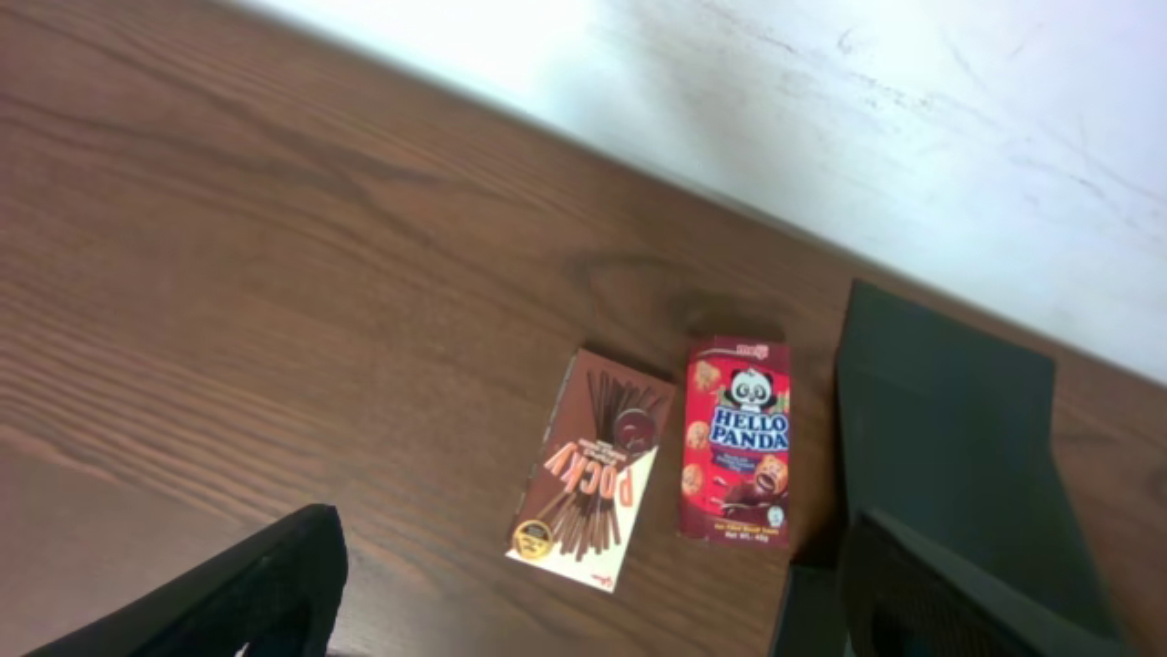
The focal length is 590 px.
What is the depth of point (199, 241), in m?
0.427
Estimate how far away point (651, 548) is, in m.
0.425
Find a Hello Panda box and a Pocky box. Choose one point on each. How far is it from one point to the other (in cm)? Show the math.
Hello Panda box: at (737, 444), depth ≈ 41.2 cm
Pocky box: at (591, 469), depth ≈ 40.6 cm
Offset in the image plane ≈ 10.3 cm
Depth offset = 41.2 - 40.6 = 0.6 cm
Distance = sqrt(offset in the image plane^2 + depth offset^2) = sqrt(10.3^2 + 0.6^2) = 10.3 cm
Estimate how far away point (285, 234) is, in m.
0.439
